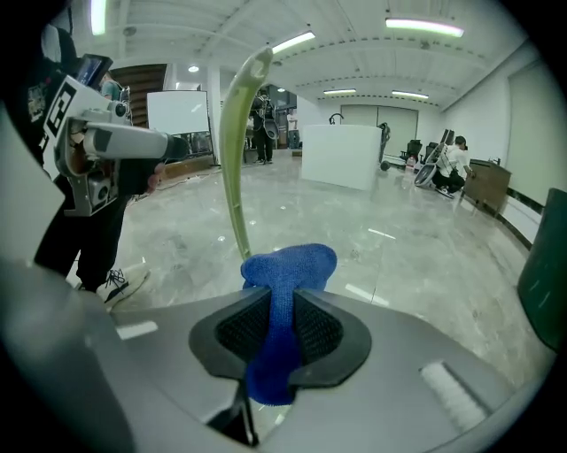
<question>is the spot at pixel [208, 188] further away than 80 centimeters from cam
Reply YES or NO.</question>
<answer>YES.</answer>
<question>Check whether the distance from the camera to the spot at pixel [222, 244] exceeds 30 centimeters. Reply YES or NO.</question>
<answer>YES.</answer>
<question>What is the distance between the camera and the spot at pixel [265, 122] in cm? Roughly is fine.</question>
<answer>~241 centimeters.</answer>
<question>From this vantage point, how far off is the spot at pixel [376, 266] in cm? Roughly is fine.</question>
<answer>~38 centimeters.</answer>
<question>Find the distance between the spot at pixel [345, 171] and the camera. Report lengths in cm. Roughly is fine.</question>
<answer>~113 centimeters.</answer>
